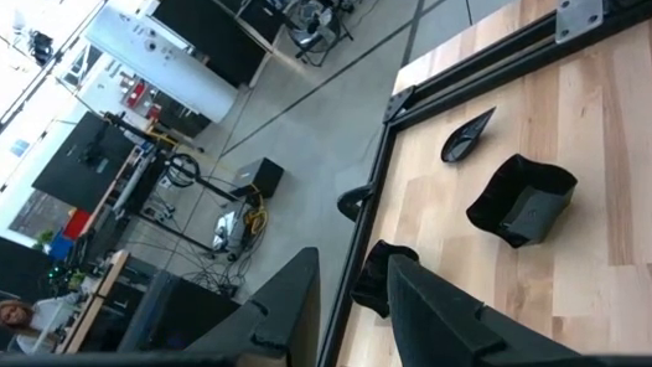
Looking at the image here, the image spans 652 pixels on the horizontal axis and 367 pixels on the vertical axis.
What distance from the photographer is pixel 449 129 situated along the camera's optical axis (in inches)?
23.68

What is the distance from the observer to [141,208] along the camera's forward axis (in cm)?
323.8

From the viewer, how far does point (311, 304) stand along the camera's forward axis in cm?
8.7

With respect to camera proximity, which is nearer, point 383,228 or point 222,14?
point 383,228

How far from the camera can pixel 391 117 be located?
0.713m

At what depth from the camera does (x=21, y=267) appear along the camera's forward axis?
358.5 cm

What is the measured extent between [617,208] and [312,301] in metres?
0.372

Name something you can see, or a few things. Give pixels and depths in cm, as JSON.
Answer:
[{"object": "square plate", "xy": [522, 200], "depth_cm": 43.0}, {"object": "leaf plate", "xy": [469, 135], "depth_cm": 53.8}]

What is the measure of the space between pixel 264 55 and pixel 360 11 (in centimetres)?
184.5

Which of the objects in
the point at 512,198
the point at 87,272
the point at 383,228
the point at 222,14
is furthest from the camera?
the point at 222,14

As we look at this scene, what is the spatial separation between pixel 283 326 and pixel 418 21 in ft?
10.931

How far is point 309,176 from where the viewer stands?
3.148 metres

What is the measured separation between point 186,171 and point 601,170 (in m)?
3.310

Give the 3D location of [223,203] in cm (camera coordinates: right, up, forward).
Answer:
(-99.1, -20.0, 386.0)

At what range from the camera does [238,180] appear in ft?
12.244

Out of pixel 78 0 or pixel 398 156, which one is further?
pixel 78 0

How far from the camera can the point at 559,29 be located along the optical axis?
498 mm

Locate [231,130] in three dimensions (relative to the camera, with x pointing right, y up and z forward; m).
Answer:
(-1.294, 0.712, 5.472)
